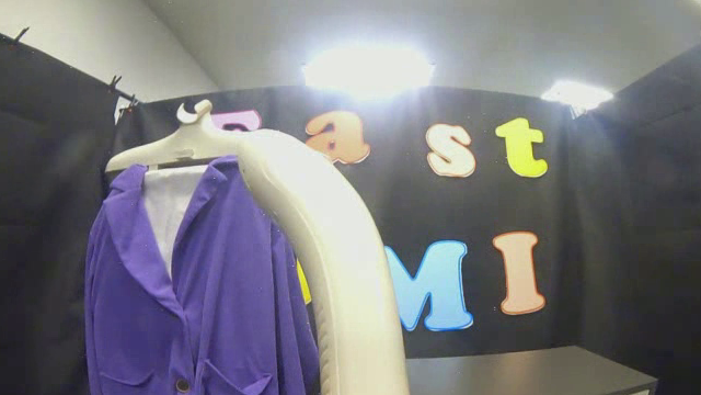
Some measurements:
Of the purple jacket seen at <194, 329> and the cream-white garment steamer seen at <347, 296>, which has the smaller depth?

Closer: the cream-white garment steamer

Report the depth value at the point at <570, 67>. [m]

Approximately 3.12m.

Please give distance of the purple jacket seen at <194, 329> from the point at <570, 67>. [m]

My estimate is 4.15m.

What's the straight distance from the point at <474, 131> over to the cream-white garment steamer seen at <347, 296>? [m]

They're about 1.31m apart.

